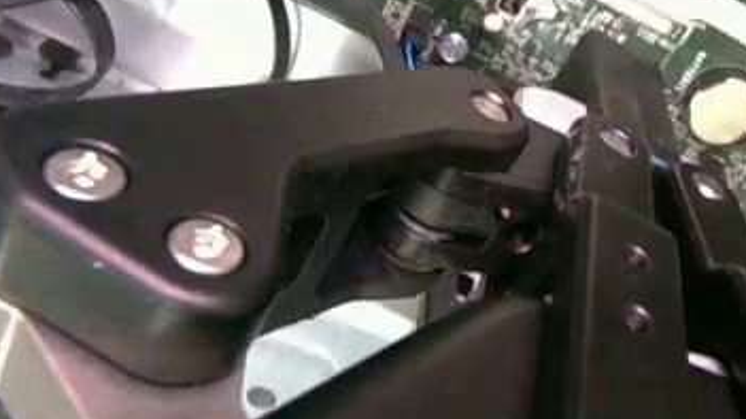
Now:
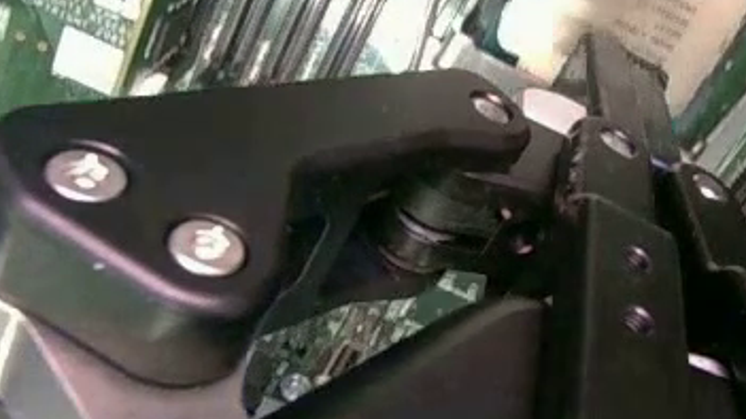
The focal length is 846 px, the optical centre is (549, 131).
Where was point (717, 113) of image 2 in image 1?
out of view
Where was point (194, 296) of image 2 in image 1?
on the gripper
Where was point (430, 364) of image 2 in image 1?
on the gripper
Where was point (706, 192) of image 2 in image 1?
on the gripper
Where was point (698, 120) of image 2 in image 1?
out of view
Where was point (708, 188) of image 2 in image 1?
on the gripper
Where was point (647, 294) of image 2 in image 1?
on the gripper
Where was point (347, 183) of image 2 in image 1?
on the gripper
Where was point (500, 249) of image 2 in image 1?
on the gripper
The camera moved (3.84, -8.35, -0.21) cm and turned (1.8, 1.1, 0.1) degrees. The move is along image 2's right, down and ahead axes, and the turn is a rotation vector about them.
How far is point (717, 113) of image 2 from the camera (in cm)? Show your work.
Match in image 1: out of view, so can't triangulate
Depth ~ 18.5 cm
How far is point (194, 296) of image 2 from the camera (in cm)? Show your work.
Match in image 1: it moves with the camera, so can't triangulate
Depth ~ 6.6 cm
